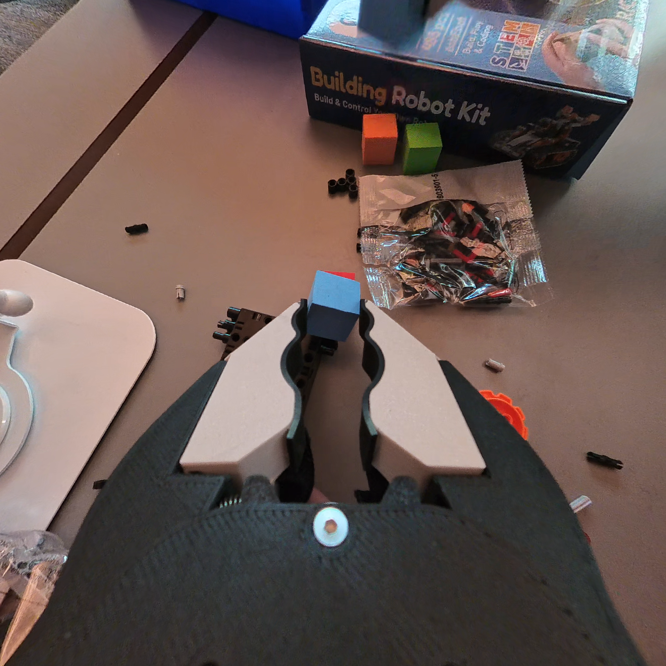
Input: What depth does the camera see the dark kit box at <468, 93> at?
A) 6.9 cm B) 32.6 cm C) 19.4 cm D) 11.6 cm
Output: C)
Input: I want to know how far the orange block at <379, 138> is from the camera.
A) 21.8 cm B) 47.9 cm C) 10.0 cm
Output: A)
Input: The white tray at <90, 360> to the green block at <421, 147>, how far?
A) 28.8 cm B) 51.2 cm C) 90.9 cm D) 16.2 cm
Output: A)
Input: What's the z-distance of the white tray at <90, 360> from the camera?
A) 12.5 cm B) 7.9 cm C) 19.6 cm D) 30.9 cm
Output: C)
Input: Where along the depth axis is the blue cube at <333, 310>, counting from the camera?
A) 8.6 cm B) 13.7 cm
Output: B)
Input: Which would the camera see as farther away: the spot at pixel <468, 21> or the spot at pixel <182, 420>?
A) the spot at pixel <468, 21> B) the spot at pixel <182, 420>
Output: A)
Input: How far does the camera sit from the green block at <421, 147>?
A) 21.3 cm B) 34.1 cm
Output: A)
